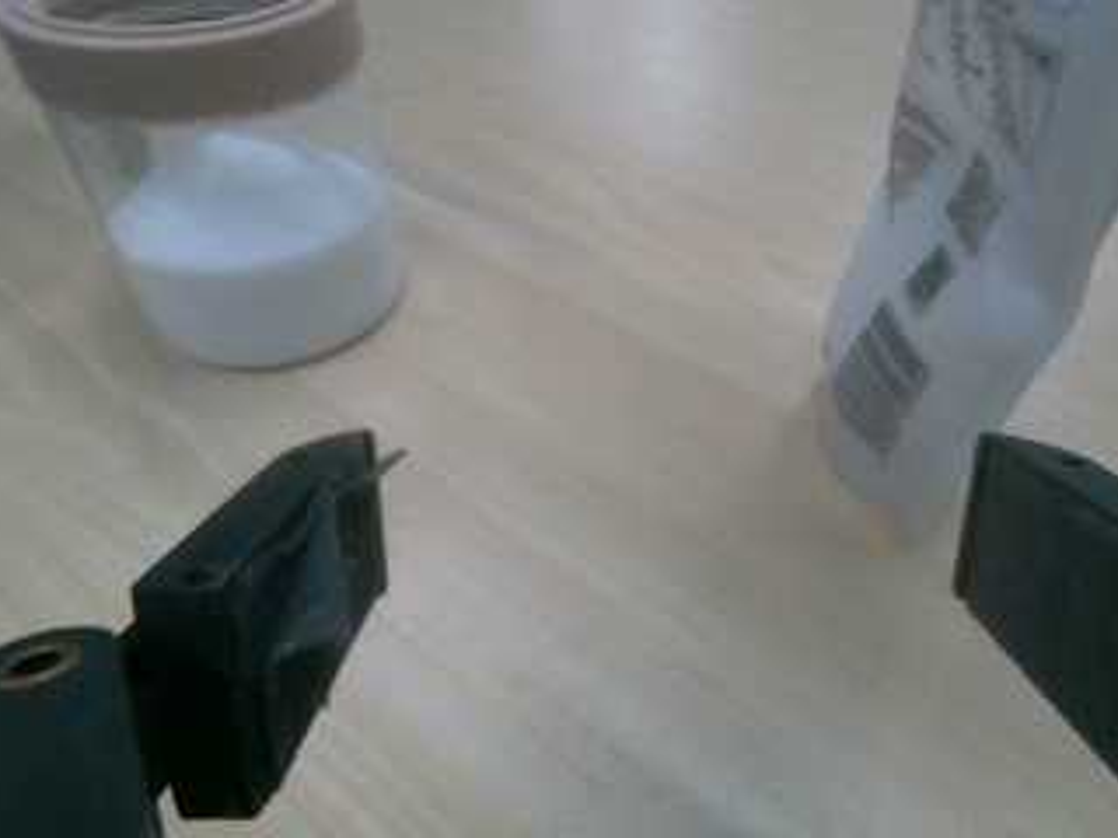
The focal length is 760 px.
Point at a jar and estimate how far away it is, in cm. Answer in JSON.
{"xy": [200, 96], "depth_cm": 16.3}
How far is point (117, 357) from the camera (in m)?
0.228
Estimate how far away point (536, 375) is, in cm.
22.5
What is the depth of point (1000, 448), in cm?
9.0
